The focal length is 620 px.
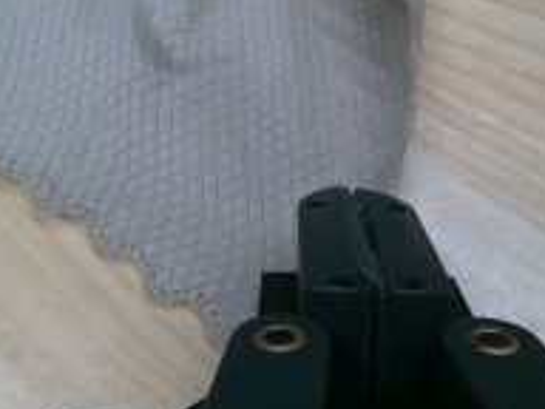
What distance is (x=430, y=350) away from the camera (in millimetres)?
75

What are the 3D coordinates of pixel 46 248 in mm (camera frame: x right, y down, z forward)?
(-44, 9, 121)

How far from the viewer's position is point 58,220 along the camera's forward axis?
4.62 inches

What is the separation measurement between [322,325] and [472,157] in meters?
0.064

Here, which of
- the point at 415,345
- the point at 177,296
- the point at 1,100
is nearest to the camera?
the point at 415,345

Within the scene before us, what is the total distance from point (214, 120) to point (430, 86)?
0.159 feet

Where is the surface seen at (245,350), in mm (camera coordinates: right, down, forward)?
(-3, 16, 69)

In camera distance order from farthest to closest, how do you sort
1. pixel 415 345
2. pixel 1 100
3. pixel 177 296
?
pixel 1 100 > pixel 177 296 > pixel 415 345

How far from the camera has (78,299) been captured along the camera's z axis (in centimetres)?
11.6

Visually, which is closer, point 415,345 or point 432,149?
point 415,345

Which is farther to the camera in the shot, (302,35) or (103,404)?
(302,35)

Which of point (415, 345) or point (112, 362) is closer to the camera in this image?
point (415, 345)

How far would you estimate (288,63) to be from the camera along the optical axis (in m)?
0.124

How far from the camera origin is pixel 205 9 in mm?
133

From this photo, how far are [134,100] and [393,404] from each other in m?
0.076

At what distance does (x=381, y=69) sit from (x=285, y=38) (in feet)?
0.069

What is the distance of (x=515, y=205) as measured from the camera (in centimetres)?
11.9

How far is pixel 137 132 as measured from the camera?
0.117 metres

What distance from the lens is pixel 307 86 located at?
12.1 centimetres

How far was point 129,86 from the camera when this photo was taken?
0.406ft

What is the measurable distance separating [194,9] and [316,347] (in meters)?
0.089

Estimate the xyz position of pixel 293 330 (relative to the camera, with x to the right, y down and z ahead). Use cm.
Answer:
(0.3, 1.5, 7.2)
